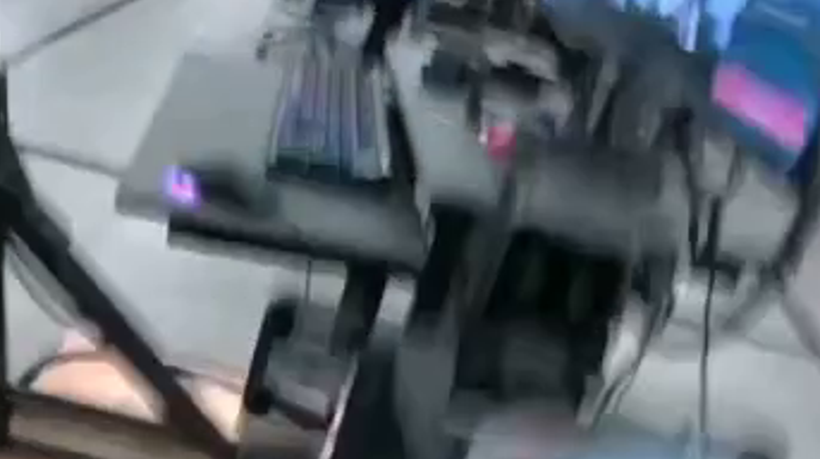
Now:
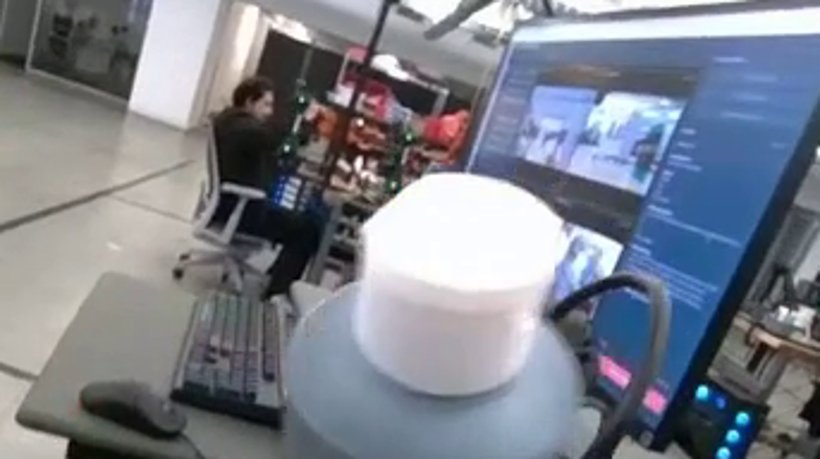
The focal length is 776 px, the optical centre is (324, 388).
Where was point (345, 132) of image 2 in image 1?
out of view
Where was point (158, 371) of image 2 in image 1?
[251, 151]
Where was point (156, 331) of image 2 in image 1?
[245, 109]
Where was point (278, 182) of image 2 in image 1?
out of view
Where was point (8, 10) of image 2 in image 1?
out of view
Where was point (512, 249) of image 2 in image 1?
moved
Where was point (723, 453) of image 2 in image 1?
out of view
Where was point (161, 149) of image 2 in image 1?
out of view
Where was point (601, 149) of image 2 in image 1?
out of view
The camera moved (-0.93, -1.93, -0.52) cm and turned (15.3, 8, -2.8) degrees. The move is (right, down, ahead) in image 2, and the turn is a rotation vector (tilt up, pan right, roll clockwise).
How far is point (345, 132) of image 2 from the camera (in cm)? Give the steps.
Match in image 1: out of view, so can't triangulate
Estimated depth: about 397.9 cm
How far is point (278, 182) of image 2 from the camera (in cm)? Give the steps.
Match in image 1: out of view, so can't triangulate
Estimated depth: about 365.5 cm
